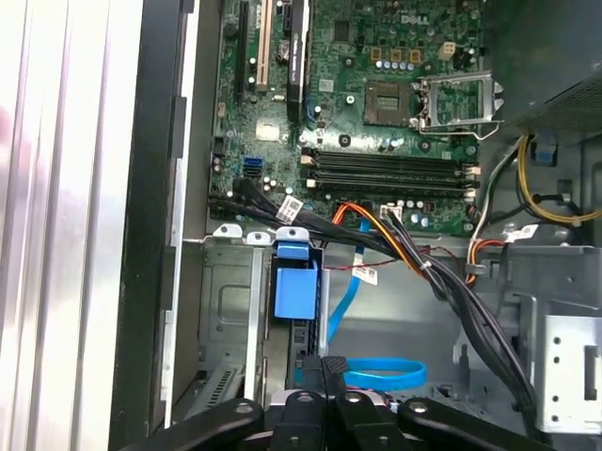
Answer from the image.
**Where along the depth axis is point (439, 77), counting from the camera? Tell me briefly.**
34.1 centimetres.

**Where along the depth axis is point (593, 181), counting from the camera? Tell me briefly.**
34.6 centimetres.

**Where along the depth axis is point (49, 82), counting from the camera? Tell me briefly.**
36.0 centimetres.

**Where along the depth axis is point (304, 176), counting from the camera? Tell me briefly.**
32.8 centimetres.

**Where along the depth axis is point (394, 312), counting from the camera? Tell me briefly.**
35.5 centimetres.

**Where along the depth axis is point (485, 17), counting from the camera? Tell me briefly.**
35.1 centimetres.

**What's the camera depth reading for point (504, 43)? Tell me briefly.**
Roughly 32.1 centimetres from the viewpoint.

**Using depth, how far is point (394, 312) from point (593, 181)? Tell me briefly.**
About 22.2 centimetres, straight-line.

